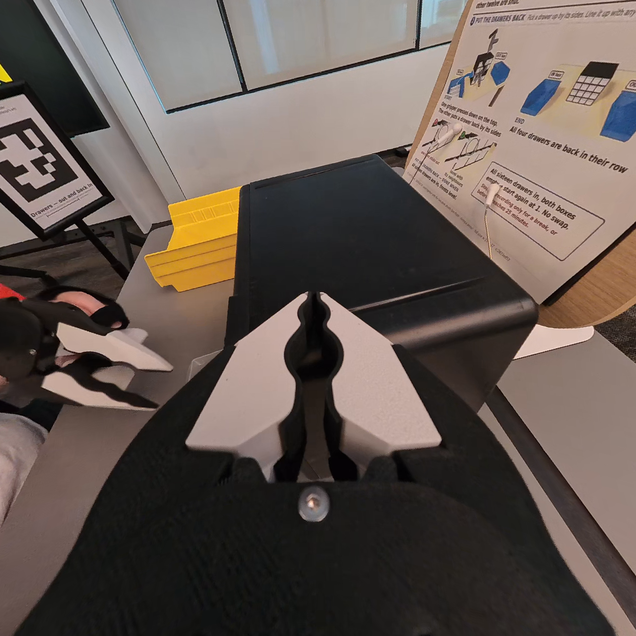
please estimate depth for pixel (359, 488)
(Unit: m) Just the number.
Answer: 0.052
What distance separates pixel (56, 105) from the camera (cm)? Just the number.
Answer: 106.7
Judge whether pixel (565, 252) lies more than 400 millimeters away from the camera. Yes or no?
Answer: no
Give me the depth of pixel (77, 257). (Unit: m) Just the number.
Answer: 2.487
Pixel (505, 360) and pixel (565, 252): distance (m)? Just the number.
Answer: 0.114
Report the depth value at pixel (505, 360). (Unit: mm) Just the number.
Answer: 159
